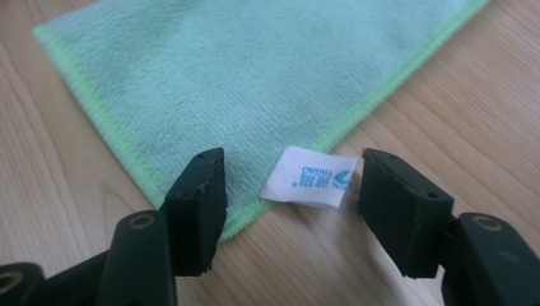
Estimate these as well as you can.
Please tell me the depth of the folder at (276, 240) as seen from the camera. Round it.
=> not in view
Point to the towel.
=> (210, 70)
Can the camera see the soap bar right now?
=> no
